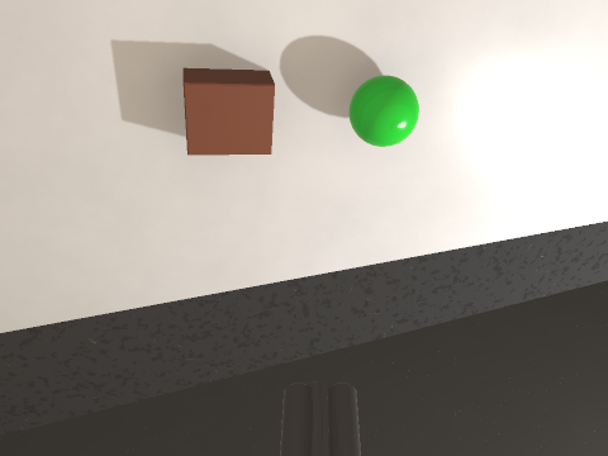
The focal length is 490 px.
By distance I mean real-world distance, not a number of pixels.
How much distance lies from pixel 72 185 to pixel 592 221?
41.8 cm

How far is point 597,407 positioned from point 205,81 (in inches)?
26.07

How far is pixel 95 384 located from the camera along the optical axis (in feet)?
1.395

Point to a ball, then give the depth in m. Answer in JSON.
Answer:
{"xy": [384, 110], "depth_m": 0.280}

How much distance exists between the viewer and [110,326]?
389 mm

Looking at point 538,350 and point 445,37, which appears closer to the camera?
point 445,37

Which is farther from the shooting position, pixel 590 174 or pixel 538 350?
pixel 538 350

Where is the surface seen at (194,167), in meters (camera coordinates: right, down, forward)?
(-0.071, -0.039, 0.322)

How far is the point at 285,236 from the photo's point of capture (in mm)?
371

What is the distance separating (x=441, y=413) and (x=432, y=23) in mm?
540

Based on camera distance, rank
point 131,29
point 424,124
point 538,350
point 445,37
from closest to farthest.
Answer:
point 131,29 → point 445,37 → point 424,124 → point 538,350

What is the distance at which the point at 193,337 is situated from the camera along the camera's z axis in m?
0.415

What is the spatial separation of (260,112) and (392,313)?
24.5 centimetres

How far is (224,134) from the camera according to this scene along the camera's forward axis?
286 millimetres

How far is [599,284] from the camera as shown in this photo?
2.640 feet

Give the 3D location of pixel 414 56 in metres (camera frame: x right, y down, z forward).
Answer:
(0.069, -0.108, 0.306)

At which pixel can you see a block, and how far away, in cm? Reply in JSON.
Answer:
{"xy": [228, 112], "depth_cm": 27.8}

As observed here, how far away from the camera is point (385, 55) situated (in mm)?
302

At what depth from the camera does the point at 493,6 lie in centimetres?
29.7
